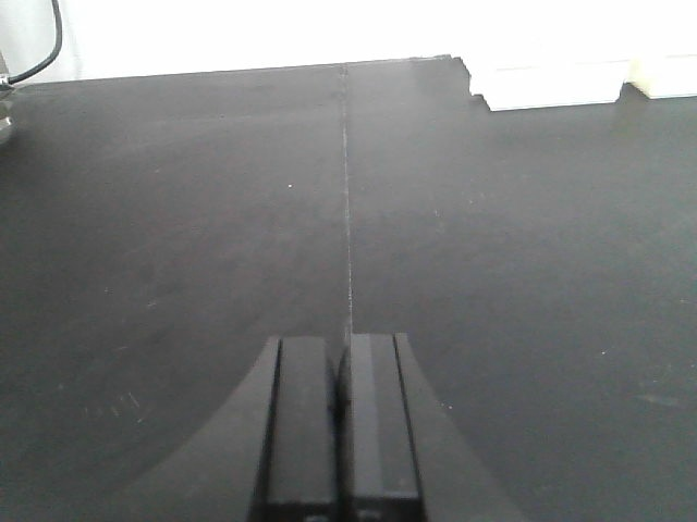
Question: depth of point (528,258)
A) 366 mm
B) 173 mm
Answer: A

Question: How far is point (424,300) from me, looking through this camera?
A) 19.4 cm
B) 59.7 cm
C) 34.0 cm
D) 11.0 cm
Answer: C

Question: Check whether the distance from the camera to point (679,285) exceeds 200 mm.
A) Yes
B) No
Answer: A

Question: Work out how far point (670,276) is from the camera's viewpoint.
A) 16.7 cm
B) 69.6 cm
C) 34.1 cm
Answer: C

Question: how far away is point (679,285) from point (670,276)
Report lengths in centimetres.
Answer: 0.9 cm

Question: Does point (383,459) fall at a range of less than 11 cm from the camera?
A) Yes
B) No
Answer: A

